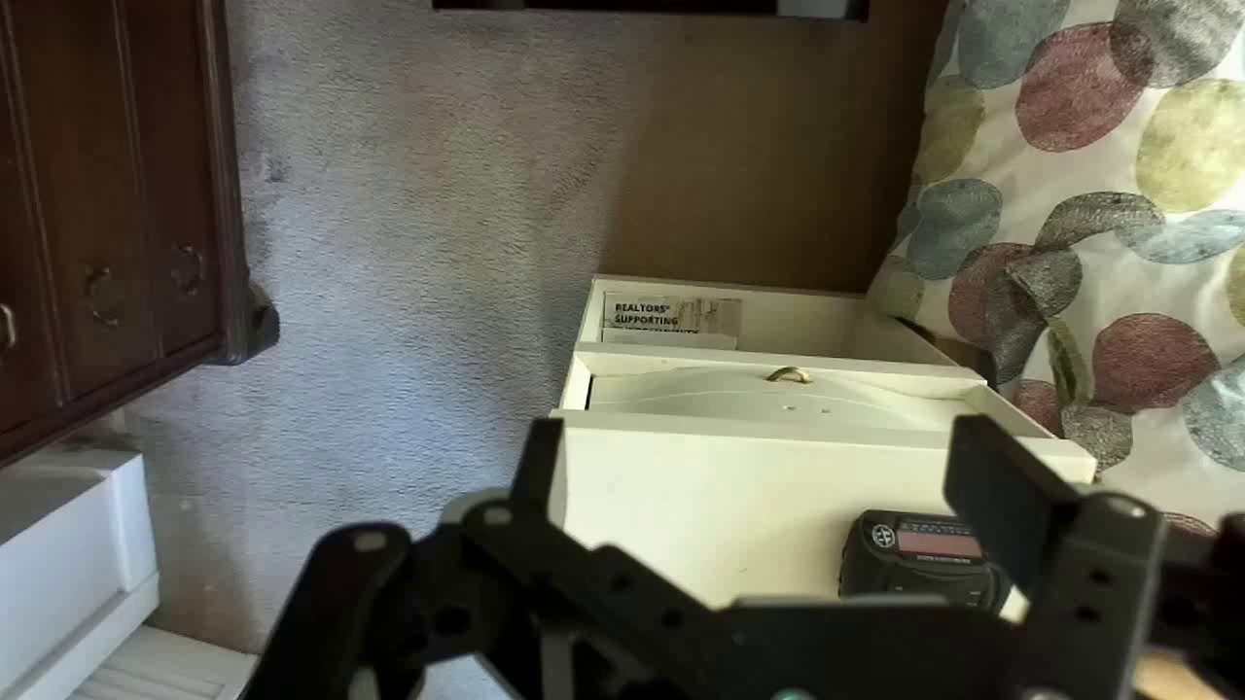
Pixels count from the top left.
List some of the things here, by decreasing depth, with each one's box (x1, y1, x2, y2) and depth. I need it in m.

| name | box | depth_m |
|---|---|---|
| dark wooden dresser | [0, 0, 278, 465] | 0.889 |
| polka dot bedspread | [870, 0, 1245, 524] | 0.772 |
| white wooden drawer unit | [551, 276, 1095, 607] | 0.588 |
| black pager | [839, 509, 1011, 612] | 0.566 |

